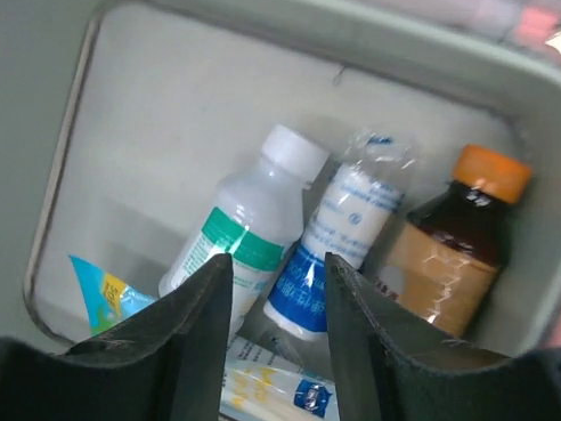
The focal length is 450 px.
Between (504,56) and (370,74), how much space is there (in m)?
0.079

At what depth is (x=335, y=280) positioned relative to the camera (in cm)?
12.0

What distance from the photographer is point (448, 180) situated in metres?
0.219

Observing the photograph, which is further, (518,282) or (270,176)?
(270,176)

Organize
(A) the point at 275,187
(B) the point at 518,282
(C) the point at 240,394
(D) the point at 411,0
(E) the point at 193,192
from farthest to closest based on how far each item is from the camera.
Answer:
(E) the point at 193,192 → (C) the point at 240,394 → (A) the point at 275,187 → (B) the point at 518,282 → (D) the point at 411,0

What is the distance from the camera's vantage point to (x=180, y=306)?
0.096 m

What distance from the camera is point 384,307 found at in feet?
0.315

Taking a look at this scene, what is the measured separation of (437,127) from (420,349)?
0.553ft

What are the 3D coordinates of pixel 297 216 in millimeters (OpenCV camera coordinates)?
(7, 3, 203)

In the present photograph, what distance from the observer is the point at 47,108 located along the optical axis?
0.246 m

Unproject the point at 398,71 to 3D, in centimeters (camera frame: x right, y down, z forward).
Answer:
(5.5, -6.5, 20.8)

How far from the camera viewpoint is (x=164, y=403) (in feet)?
0.218

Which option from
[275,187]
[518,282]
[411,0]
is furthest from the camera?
[275,187]

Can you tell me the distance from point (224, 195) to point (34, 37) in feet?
0.405

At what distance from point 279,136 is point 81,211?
0.471 ft

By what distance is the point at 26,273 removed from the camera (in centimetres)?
28.4

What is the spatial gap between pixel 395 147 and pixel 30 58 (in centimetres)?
18.3

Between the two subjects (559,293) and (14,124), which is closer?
(559,293)

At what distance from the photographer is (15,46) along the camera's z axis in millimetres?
208

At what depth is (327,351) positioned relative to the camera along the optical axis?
0.222 m

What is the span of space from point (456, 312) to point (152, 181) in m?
0.176

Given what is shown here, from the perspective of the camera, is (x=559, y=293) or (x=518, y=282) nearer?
(x=559, y=293)

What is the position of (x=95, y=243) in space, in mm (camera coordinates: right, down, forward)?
(-113, 20, 273)
